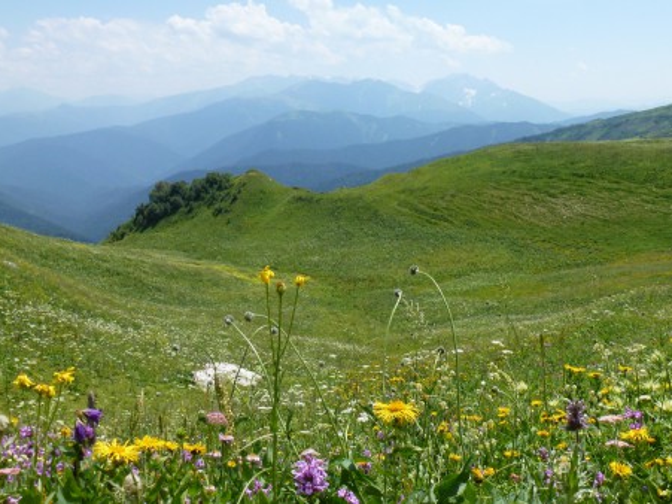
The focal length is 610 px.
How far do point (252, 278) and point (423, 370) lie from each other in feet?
165

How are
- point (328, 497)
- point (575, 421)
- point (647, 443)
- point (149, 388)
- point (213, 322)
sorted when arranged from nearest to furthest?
point (575, 421)
point (328, 497)
point (647, 443)
point (149, 388)
point (213, 322)

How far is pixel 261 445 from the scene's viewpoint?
3.74 meters

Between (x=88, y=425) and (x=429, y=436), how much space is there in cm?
176

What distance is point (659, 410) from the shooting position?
4834 mm

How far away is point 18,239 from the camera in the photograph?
43882mm

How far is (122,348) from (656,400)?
19.9 metres

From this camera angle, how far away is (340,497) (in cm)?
266

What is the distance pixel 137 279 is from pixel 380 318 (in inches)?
713

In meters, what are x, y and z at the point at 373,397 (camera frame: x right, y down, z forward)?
(0.45, 1.74, 7.33)

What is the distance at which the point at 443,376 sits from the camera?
5.01m

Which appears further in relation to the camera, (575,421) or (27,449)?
(27,449)

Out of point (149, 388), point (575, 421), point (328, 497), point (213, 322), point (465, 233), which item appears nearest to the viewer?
point (575, 421)

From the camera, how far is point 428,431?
10.6 feet

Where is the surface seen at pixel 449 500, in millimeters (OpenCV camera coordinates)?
(469, 1027, 2520)

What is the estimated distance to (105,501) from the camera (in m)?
2.53

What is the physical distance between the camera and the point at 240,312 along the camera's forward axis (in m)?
39.6

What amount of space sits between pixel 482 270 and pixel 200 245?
3724 centimetres

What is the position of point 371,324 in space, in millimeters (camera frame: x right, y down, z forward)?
(2542, 5118, 43365)

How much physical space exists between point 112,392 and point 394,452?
16.4 m

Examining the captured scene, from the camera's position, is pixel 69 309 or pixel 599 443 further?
pixel 69 309

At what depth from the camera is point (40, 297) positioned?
26.4 meters

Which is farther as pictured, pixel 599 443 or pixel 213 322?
pixel 213 322
